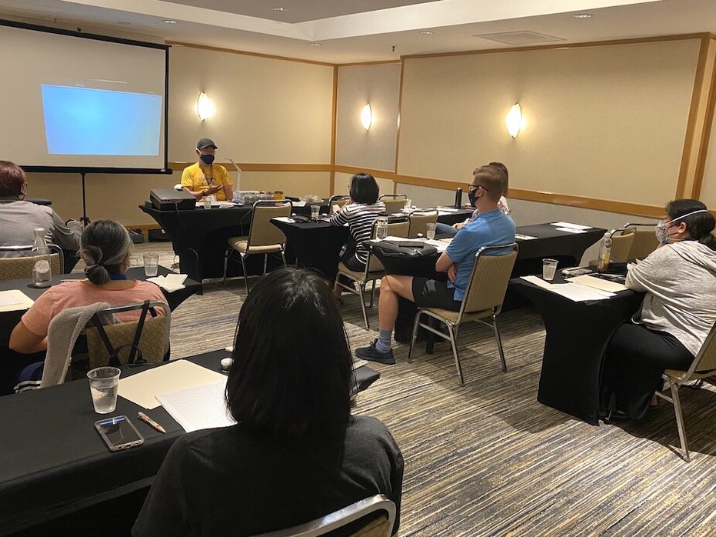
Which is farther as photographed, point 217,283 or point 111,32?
point 111,32

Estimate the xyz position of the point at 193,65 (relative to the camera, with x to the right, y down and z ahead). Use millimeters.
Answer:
(-2173, -2685, 7753)

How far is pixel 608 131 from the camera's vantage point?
6043mm

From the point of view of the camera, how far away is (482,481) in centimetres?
263

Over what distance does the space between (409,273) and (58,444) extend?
2.80 meters

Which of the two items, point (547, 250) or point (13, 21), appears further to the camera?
point (13, 21)

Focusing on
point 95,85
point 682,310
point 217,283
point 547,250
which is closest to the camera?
point 682,310

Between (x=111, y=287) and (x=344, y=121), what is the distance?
763 centimetres

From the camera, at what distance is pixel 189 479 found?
1.00 meters

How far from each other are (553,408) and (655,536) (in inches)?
41.9

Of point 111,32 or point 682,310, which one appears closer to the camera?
point 682,310

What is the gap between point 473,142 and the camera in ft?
24.0

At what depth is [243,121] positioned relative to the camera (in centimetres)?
838

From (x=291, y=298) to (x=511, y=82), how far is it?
21.2 ft

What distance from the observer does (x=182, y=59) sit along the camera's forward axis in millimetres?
7646

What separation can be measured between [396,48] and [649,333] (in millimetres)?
5428

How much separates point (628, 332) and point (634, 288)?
23 centimetres

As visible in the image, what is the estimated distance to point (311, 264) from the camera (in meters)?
4.82

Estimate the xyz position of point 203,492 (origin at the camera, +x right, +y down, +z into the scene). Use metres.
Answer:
(-0.26, 0.38, 1.00)

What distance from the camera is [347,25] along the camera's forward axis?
6.76 m

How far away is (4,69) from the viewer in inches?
248

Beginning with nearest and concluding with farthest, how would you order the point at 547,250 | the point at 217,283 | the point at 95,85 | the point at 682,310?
the point at 682,310, the point at 547,250, the point at 217,283, the point at 95,85

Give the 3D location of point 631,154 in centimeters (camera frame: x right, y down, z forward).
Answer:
(272, -113, 590)
